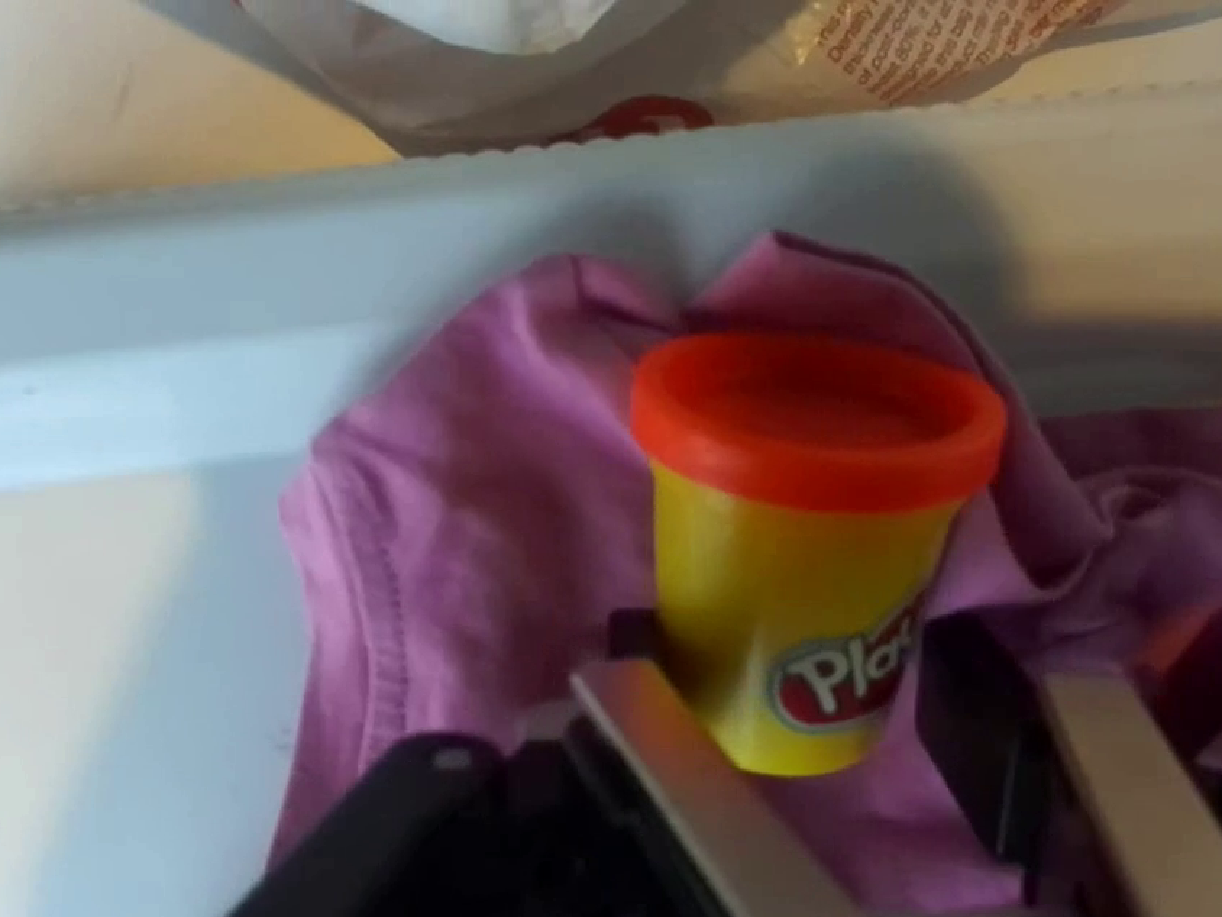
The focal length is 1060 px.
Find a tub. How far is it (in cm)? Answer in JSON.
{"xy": [782, 580], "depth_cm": 13.4}
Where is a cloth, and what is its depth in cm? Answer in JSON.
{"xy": [500, 478], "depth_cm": 17.5}
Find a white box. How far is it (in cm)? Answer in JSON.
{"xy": [35, 346], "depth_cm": 17.2}
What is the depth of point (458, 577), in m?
0.17
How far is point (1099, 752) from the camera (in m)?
0.12
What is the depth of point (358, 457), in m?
0.17
